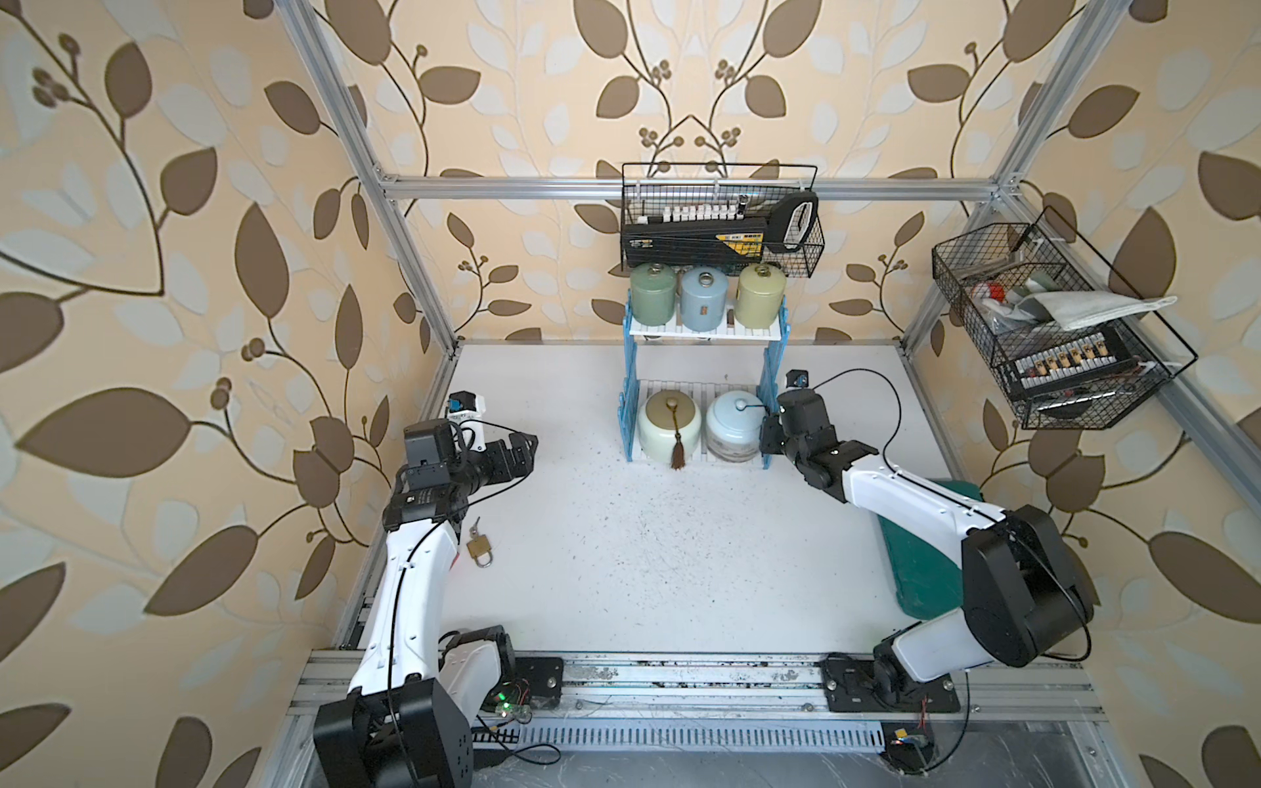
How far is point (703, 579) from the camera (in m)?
0.861
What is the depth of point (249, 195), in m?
0.660
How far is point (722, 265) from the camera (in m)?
0.890
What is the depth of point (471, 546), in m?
0.895
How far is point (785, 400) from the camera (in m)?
0.711
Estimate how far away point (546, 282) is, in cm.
112.5
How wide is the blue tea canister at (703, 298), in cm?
8.1
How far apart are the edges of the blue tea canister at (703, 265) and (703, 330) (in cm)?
11.2
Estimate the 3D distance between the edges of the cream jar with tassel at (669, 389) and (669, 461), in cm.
14.5
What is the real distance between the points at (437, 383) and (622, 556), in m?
0.674
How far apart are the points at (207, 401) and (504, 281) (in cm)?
62.6
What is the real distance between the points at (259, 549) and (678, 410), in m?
0.684
